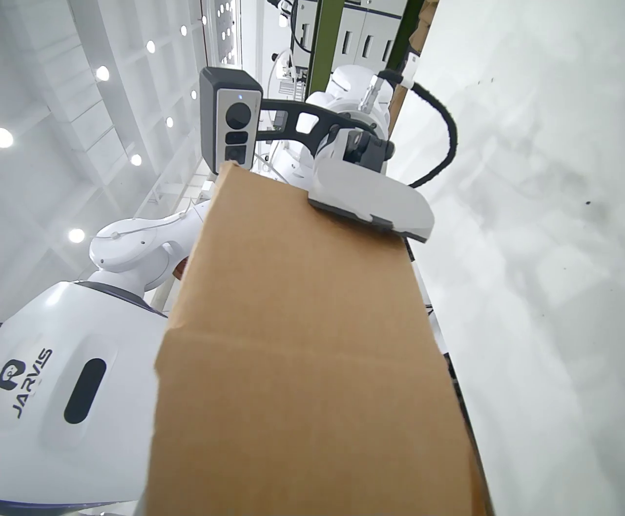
The spot at 200,211 nearer to the lens than the spot at 263,272? -> no
The spot at 539,157 nearer to the lens than the spot at 100,18? -> yes
The spot at 115,75 nearer to the lens than the spot at 365,107? -> no
What depth does the camera see the spot at 68,204 at in m? -> 3.452 m
Please compute the straight-line distance between the spot at 115,75 and the spot at 365,107. In m, please. -> 5.360 m
how far apart the spot at 200,211 and the spot at 539,157
In m, please. -> 0.508 m
